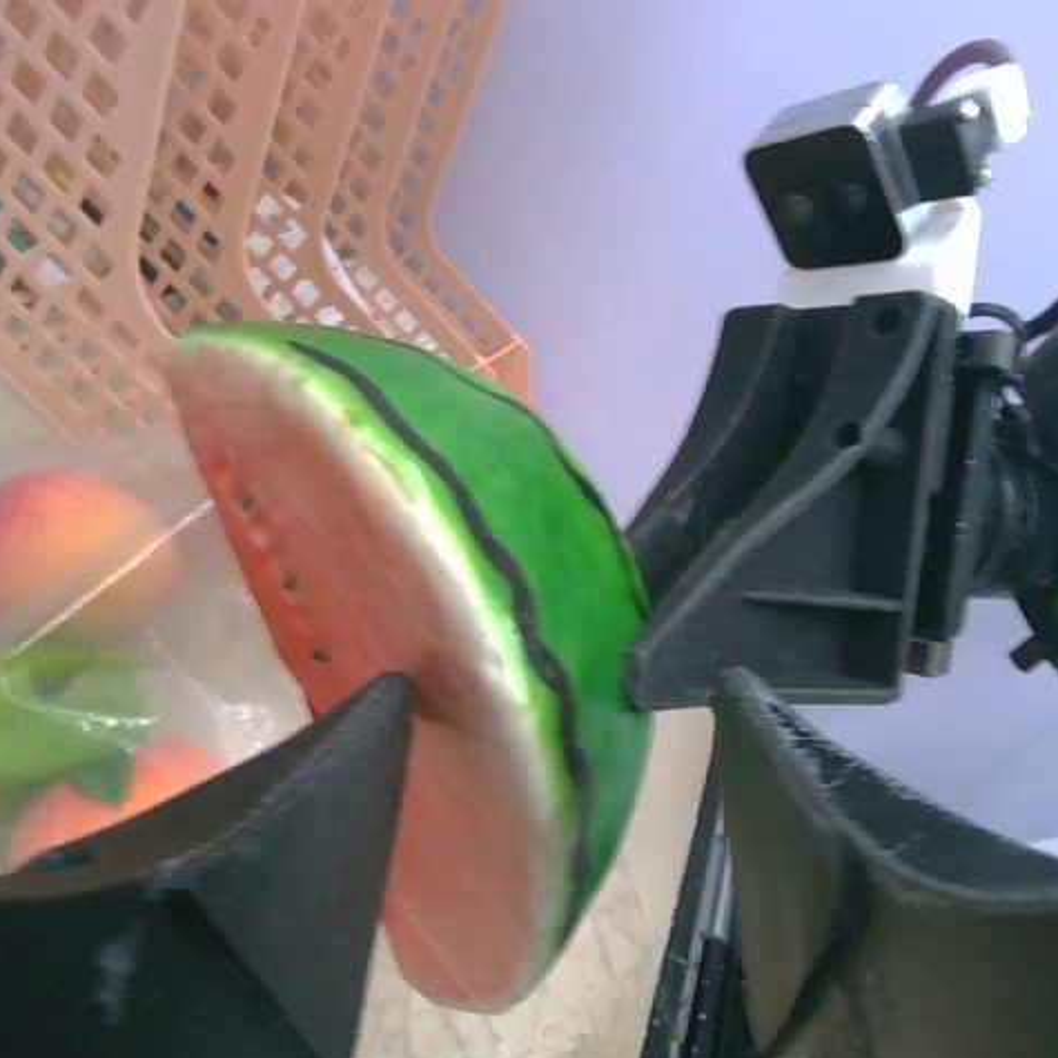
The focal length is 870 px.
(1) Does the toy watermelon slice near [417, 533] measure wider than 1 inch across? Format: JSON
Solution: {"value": true}
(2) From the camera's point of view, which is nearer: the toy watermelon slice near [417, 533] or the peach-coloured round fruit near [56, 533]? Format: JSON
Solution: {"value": "toy watermelon slice"}
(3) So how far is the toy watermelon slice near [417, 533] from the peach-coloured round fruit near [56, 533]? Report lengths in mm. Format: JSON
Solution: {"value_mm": 253}
